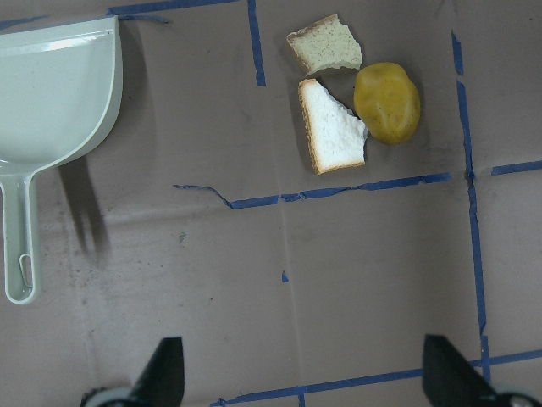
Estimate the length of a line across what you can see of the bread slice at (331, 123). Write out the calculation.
Real span ~ 6.1 cm
Edges: (306, 128), (357, 118)
Span in the image = sqrt((357 - 306)**2 + (128 - 118)**2) = 52 px
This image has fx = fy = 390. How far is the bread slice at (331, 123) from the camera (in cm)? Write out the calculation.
Depth = focal length * real span / span in the image = 390 * 6.1 / 52 = 45.8 cm
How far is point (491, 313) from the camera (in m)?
0.493
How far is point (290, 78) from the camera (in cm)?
46.2
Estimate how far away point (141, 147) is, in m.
0.461
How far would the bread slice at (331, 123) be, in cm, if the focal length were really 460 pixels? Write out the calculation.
Depth = focal length * real span / span in the image = 460 * 6.1 / 52 = 54.0 cm
